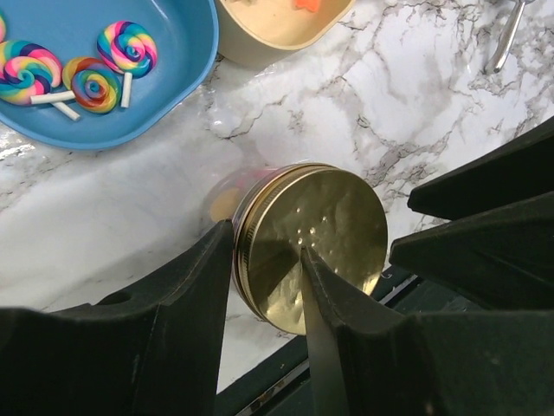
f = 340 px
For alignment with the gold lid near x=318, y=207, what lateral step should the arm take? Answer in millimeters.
right 24 millimetres

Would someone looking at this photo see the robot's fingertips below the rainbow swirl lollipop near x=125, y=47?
yes

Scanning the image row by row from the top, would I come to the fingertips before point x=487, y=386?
yes

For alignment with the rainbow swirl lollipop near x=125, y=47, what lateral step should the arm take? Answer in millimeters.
left 68 millimetres

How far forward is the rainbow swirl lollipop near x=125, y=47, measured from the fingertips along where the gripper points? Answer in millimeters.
85 millimetres

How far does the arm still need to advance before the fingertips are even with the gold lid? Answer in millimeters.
20 millimetres

